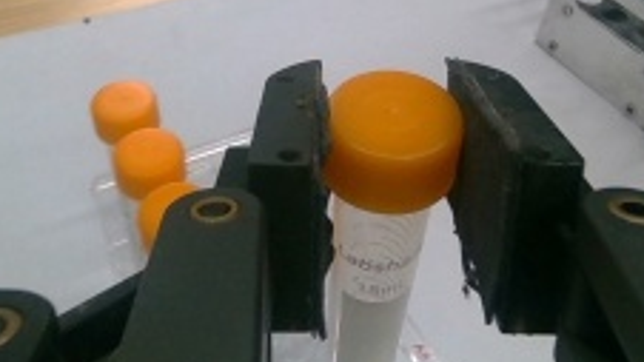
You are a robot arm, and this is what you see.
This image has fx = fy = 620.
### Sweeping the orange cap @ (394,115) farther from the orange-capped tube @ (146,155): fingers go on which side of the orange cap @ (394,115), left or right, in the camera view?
left

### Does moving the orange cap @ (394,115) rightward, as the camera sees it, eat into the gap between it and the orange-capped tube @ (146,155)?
no

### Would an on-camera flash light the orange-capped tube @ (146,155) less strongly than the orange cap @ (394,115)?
yes

